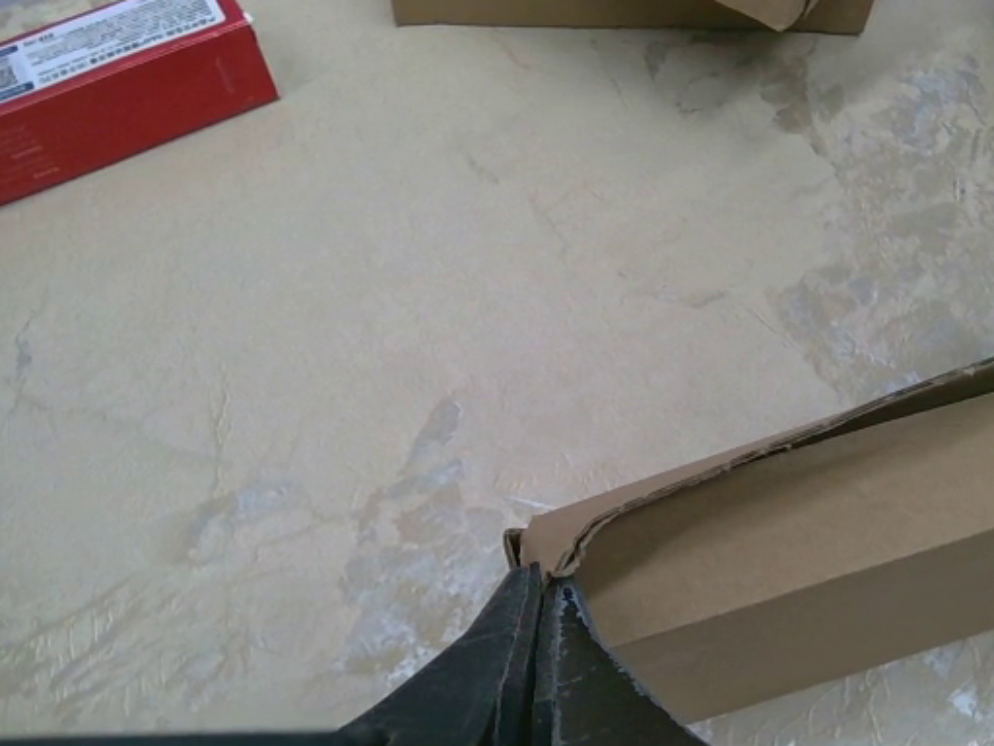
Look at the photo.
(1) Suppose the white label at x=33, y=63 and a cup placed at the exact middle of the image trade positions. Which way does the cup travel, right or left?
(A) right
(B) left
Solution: (B) left
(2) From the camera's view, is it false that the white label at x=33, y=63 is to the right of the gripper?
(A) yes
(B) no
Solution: (A) yes
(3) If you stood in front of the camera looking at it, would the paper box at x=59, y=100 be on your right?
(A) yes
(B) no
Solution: (A) yes
